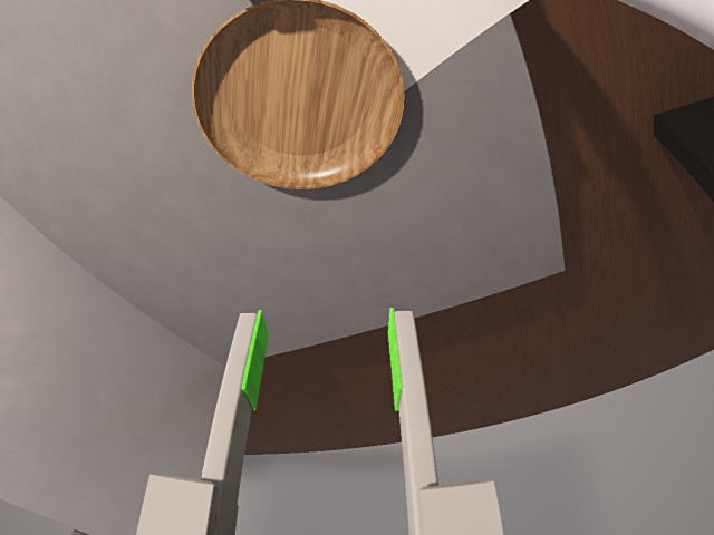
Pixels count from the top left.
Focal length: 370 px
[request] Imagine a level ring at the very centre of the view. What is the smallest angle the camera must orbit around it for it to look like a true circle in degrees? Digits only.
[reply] 49
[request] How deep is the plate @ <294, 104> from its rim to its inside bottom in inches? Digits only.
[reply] 1.2
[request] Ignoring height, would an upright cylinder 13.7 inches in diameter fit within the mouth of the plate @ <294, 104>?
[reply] no
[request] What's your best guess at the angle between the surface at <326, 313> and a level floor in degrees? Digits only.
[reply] 0
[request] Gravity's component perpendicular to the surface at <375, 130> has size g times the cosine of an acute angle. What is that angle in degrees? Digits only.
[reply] 30
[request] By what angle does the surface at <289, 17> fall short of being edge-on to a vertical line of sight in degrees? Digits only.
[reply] 67
